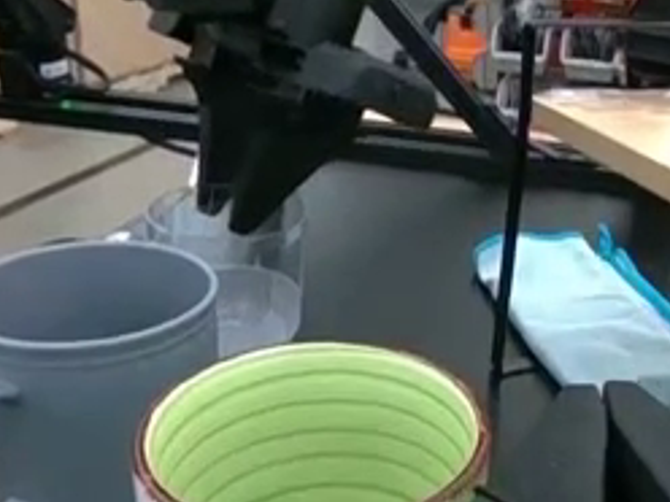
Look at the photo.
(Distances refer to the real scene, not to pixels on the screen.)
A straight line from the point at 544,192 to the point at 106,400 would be 506 mm long.
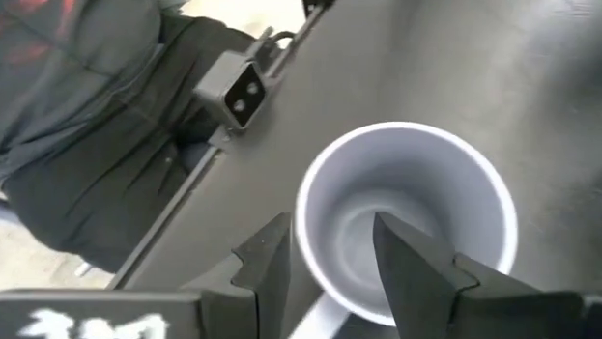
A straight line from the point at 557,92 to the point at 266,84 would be 232 mm long.
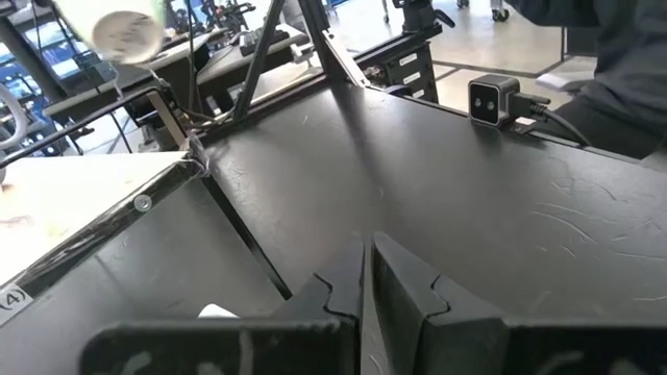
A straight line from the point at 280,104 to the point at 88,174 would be 550 mm long.
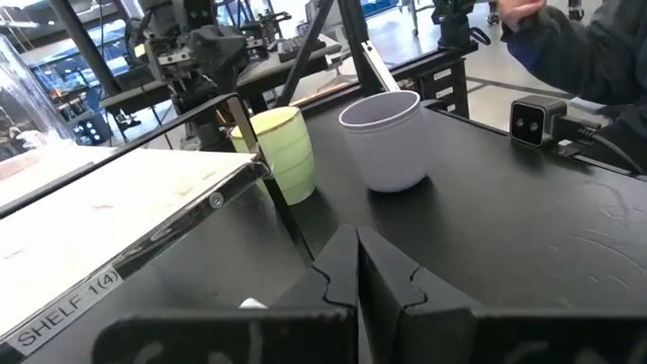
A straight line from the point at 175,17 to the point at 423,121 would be 401 mm long.
